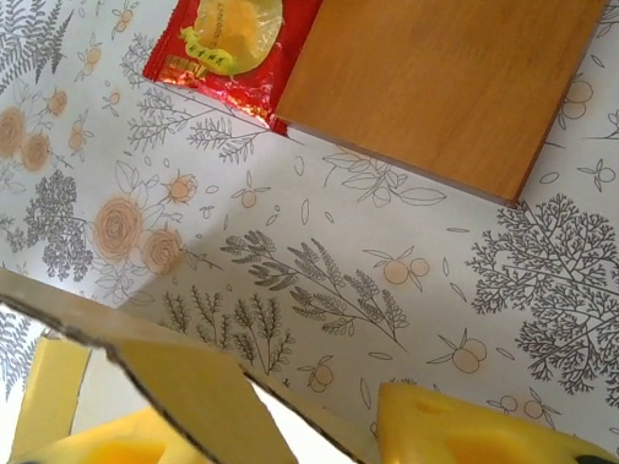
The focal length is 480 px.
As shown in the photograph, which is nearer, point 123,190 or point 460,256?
point 460,256

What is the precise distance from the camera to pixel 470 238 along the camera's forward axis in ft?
0.688

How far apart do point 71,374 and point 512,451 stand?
0.908 ft

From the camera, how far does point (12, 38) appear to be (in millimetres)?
374

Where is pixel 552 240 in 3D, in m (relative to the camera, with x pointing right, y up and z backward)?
(0.099, -0.003, -0.196)

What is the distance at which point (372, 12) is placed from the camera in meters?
0.223

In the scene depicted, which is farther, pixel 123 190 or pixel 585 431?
pixel 123 190

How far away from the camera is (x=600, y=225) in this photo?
189mm

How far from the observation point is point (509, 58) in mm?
194

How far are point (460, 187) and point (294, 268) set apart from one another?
0.292 feet

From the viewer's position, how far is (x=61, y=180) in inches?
12.85

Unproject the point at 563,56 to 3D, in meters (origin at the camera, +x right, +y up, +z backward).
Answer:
(0.099, 0.068, -0.186)

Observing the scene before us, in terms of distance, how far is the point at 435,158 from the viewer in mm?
202

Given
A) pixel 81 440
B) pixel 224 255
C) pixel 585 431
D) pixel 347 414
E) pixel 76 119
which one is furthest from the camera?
pixel 76 119

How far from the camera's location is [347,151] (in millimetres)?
239

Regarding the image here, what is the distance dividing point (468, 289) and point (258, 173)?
4.86 inches

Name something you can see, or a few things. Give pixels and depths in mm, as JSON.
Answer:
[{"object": "red packet", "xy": [228, 36], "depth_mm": 260}, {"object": "orange-brown board", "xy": [455, 54], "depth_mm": 204}]

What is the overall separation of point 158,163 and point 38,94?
0.139 metres
